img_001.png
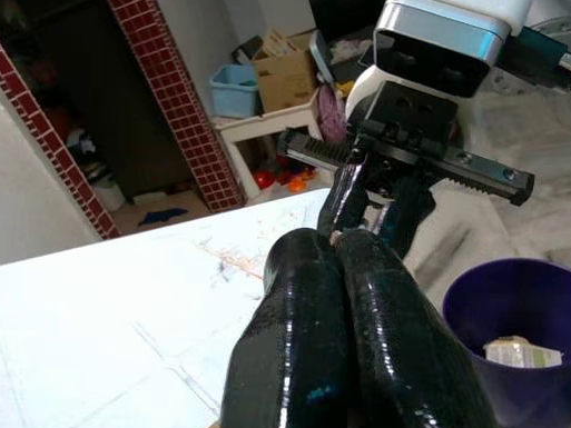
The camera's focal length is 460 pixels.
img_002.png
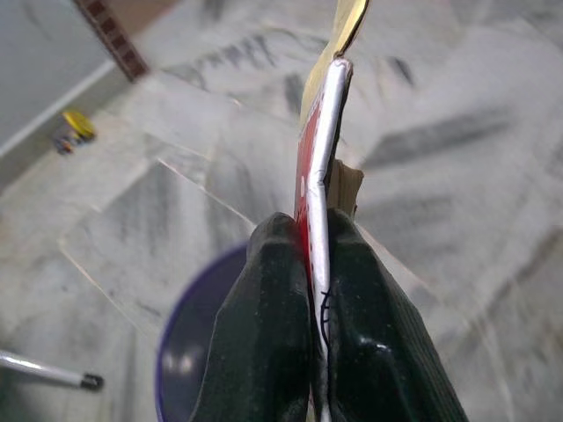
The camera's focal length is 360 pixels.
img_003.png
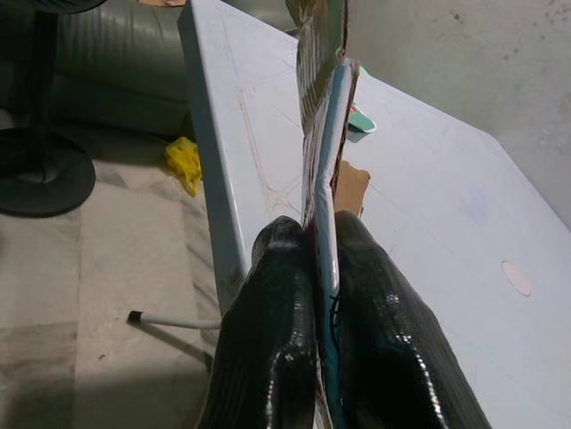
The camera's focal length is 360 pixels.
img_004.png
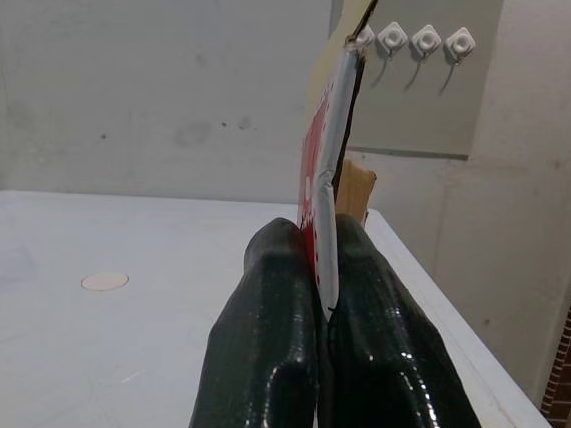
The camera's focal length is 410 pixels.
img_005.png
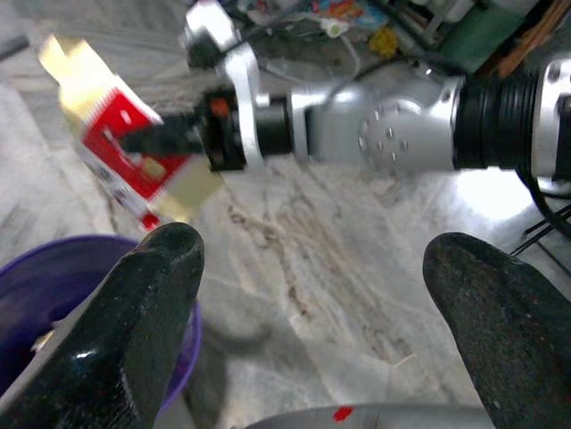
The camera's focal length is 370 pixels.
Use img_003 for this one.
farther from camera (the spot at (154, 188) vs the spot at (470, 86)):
the spot at (154, 188)
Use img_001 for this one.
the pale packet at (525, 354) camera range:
36.1 inches
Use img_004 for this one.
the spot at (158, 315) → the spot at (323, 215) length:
13.4 inches
